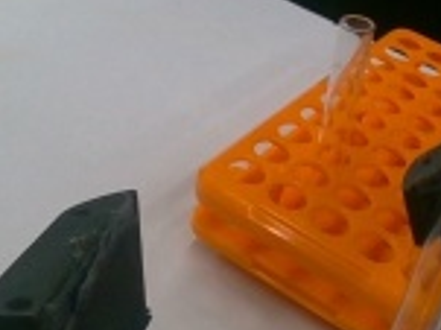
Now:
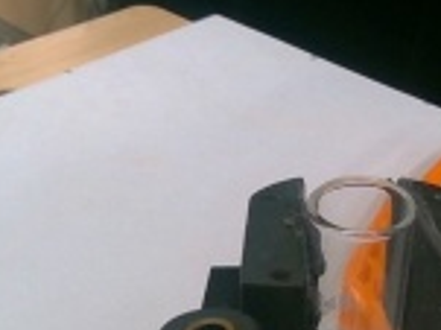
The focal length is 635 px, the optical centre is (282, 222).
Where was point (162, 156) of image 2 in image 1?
[30, 53]
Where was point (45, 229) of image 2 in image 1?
out of view
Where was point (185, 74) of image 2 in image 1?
out of view
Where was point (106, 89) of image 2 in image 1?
out of view
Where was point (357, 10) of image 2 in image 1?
out of view
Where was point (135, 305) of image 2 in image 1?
out of view
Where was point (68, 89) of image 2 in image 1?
out of view
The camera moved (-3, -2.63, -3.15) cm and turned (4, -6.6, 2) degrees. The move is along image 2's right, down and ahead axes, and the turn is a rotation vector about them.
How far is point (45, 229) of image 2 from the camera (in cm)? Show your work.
In image 1: out of view, so can't triangulate
Depth: about 38.1 cm
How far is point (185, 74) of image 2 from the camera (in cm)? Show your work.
In image 1: out of view, so can't triangulate
Depth: about 55.8 cm
